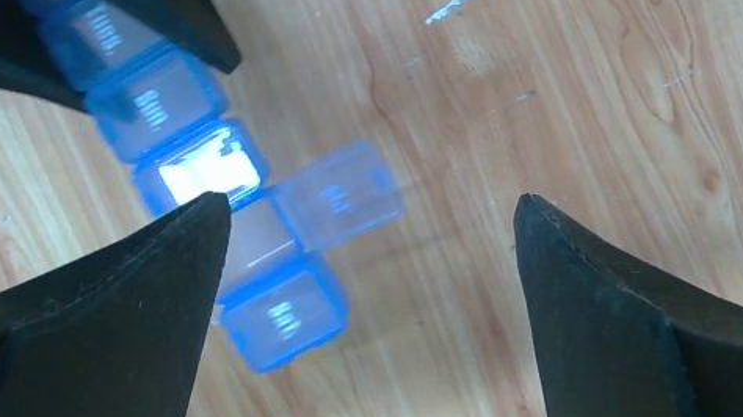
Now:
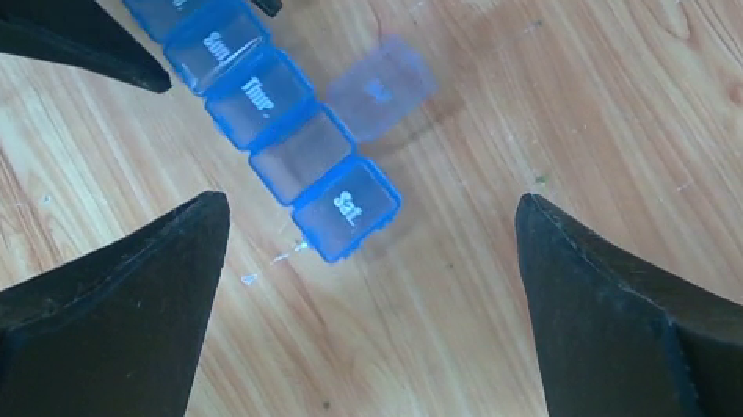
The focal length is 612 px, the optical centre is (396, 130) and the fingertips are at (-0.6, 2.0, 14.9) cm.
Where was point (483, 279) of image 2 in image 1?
[451, 338]
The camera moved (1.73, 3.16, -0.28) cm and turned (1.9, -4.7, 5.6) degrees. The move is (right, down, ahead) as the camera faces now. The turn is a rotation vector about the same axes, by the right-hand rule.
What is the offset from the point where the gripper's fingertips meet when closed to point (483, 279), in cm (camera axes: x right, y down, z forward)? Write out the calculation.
In image 1: (451, 338)
Lens distortion: small
Corrected for the turn = (451, 338) rotated by (-1.9, 4.7, -5.6) degrees = (525, 355)
Shift in y = 355 - 279 = 76 px
Pixels from centre = 355 - 130 = 225 px
Depth = (focal length * move down - pixels from centre * move ahead) / shift = (612 * 3.16 - 225 * (-0.28)) / 76 = (1933.92 - (-63)) / 76 = 1996.92 / 76 = 26.3 cm
Right of the camera = (x - centre x) * depth / focal length = (483 - 396) * 26.3 / 612 = 3.7 cm
Down from the camera = (y - centre y) * depth / focal length = (279 - 130) * 26.3 / 612 = 6.4 cm
From the fingertips = (right, down, depth) - fingertips = (3.7, 6.4, 26.3) - (-0.6, 2.0, 14.9) = (4.3, 4.4, 11.4) cm
Between the fingers? no
